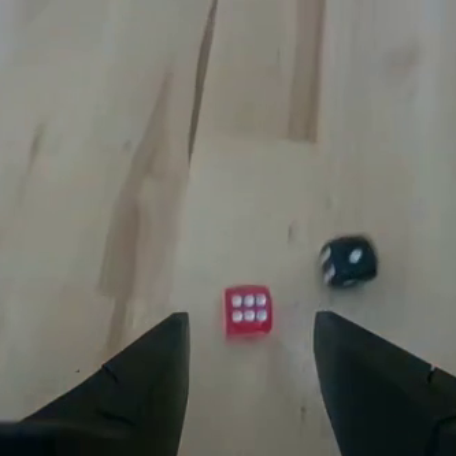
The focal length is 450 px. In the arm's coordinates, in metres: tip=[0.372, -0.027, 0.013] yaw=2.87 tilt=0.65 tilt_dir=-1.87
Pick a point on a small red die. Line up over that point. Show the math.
Small red die: at (245, 299)
Spot straight below the gripper: (247, 338)
Error right in the image ≈ 0.000 m
Error up in the image ≈ 0.012 m
Image right, in the arm's axes = (cos(yaw), sin(yaw)) = (cos(2.87), sin(2.87)) = (-0.963, 0.268)
Image up, in the arm's axes = (-sin(yaw), cos(yaw)) = (-0.268, -0.963)
Move = error right × image right + error up × image up = 0.000 × (-0.963, 0.268) + 0.012 × (-0.268, -0.963) = (-0.003, -0.012) m
New position = tip + move = (0.372, -0.027) + (-0.003, -0.012) = (0.369, -0.039) m
Distance to move = √((-0.003)² + (-0.012)²) = 0.012 m
Already lined up (within 0.02 m)? 0.012 < 0.02, so yes
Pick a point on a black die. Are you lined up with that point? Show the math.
Black die: at (349, 258)
Spot straight below the gripper: (247, 338)
Error right in the image ≈ 0.031 m
Error up in the image ≈ 0.023 m
Image right, in the arm's axes = (cos(yaw), sin(yaw)) = (cos(2.87), sin(2.87)) = (-0.963, 0.268)
Image up, in the arm's axes = (-sin(yaw), cos(yaw)) = (-0.268, -0.963)
Move = error right × image right + error up × image up = 0.031 × (-0.963, 0.268) + 0.023 × (-0.268, -0.963) = (-0.036, -0.014) m
New position = tip + move = (0.372, -0.027) + (-0.036, -0.014) = (0.336, -0.041) m
Distance to move = √((-0.036)² + (-0.014)²) = 0.039 m
Lined up (within 0.02 m)? 0.039 ≥ 0.02, so no
